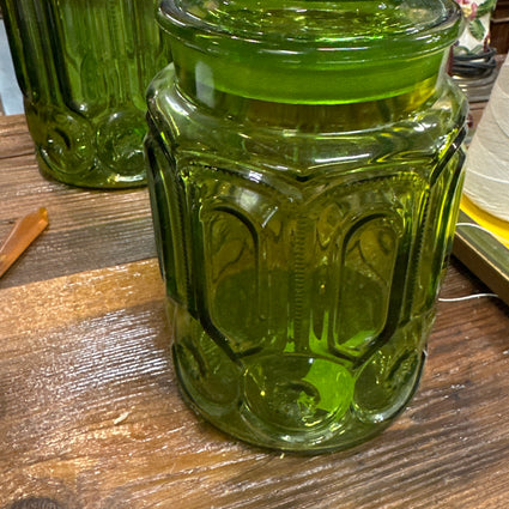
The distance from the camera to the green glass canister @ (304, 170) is 35.7 cm.
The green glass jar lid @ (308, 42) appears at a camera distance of 33.8 cm.
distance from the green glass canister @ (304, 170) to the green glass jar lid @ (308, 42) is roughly 5.0 cm
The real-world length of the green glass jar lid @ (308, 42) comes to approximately 10.8 cm.
